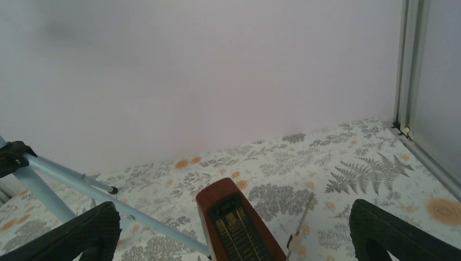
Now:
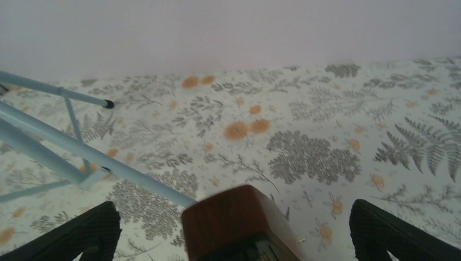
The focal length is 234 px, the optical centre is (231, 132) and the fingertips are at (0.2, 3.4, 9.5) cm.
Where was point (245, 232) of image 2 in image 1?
[229, 193]
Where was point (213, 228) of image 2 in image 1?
[214, 196]
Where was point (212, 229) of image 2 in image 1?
[213, 196]
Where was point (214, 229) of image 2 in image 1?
[214, 196]
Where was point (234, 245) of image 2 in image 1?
[224, 199]
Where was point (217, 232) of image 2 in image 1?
[216, 196]
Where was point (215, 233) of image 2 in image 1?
[215, 197]
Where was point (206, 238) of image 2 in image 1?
[211, 200]
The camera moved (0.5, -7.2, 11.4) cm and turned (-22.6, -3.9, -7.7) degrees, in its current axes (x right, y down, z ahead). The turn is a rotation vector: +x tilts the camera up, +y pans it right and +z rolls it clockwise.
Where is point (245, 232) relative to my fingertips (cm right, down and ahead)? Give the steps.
Same point in image 1: (229, 193)
Lens distortion: small
Corrected for the turn = (229, 193) rotated by (22.6, 3.9, 7.7) degrees = (243, 100)
Shift in y = 100 − 232 = -132 px
Pixels from centre = 100 − 132 = -32 px
Depth = (focal length × move down − pixels from centre × move ahead) ÷ shift = (234 × (-7.2) − (-32) × 11.4) ÷ (-132) = (-1684.8 − (-364.8)) ÷ (-132) = -1320 ÷ (-132) = 10.0 cm
Right of the camera = (x − centre x) × depth ÷ focal length = (245 − 231) × 10.0 ÷ 234 = 0.6 cm
Down from the camera = (y − centre y) × depth ÷ focal length = (232 − 132) × 10.0 ÷ 234 = 4.3 cm
From the fingertips = (right, down, depth) − fingertips = (0.6, 4.3, 10.0) − (0.2, 3.4, 9.5) = (0.4, 0.9, 0.5) cm
Would closing now pinch that exact spot? maybe
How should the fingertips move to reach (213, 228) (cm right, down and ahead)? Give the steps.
Same point in image 1: (214, 196)
Lens distortion: small
Corrected for the turn = (214, 196) rotated by (22.6, 3.9, 7.7) degrees = (228, 100)
Shift in y = 100 − 228 = -128 px
Pixels from centre = 100 − 132 = -32 px
Depth = (focal length × move down − pixels from centre × move ahead) ÷ shift = (234 × (-7.2) − (-32) × 11.4) ÷ (-128) = (-1684.8 − (-364.8)) ÷ (-128) = -1320 ÷ (-128) = 10.3 cm
Right of the camera = (x − centre x) × depth ÷ focal length = (213 − 231) × 10.3 ÷ 234 = -0.8 cm
Down from the camera = (y − centre y) × depth ÷ focal length = (228 − 132) × 10.3 ÷ 234 = 4.2 cm
From the fingertips = (right, down, depth) − fingertips = (-0.8, 4.2, 10.3) − (0.2, 3.4, 9.5) = (-1.0, 0.8, 0.8) cm
Would closing now pinch that exact spot? maybe
